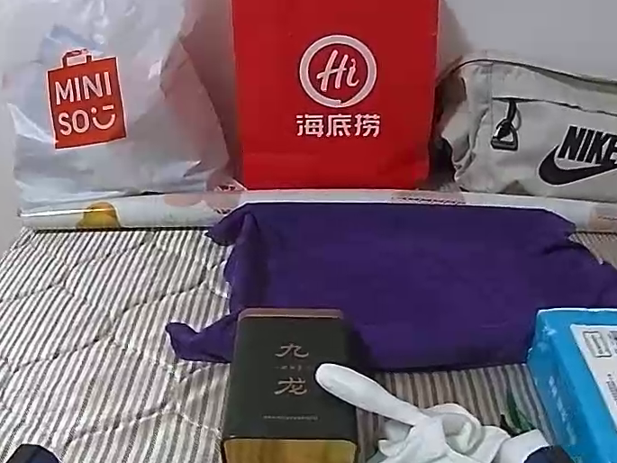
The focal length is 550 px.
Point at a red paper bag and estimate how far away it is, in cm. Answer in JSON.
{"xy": [334, 73], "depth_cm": 58.4}
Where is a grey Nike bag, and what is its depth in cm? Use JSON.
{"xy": [564, 136], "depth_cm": 59.0}
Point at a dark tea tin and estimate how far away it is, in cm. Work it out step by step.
Position in the image: (289, 402)
Edges: (224, 403), (345, 403)
Size in the image = 345 - 224 = 121 px
Actual size ≈ 7.2 cm
Depth = focal length × actual size / size in the image = 550 × 7.2 / 121 = 32.7 cm
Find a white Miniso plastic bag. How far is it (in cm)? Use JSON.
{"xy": [104, 73], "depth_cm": 52.2}
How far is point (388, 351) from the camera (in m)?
0.419
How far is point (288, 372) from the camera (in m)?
0.346
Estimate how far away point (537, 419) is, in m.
0.390
